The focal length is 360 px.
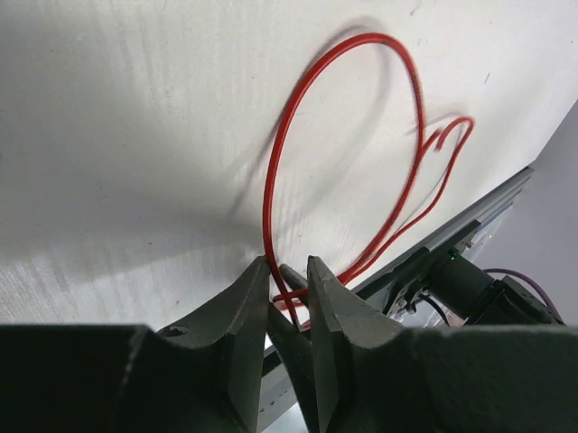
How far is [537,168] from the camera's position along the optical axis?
0.60 m

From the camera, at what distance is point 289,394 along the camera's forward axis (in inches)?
13.50

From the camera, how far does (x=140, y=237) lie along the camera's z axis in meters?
0.11

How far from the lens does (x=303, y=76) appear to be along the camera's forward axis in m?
0.12

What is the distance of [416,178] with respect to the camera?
0.788 ft

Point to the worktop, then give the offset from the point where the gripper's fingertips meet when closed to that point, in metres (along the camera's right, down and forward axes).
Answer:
(126,117), offset (-0.037, -0.043, -0.064)

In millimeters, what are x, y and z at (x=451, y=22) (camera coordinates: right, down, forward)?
(72, -89, 155)

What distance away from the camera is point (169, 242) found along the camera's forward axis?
0.12 m

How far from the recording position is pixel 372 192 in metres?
0.21

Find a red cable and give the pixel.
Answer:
[272, 180]

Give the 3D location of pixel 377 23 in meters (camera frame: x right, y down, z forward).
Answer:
(0.031, -0.071, 0.124)

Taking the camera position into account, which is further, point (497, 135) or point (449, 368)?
point (497, 135)

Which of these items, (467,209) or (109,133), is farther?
(467,209)

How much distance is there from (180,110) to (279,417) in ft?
1.20

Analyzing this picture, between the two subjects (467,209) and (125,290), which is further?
(467,209)

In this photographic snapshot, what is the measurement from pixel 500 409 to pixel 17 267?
105mm

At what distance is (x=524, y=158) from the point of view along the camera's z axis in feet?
1.54

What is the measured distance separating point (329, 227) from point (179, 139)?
11.3 centimetres

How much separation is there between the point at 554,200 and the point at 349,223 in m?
0.57
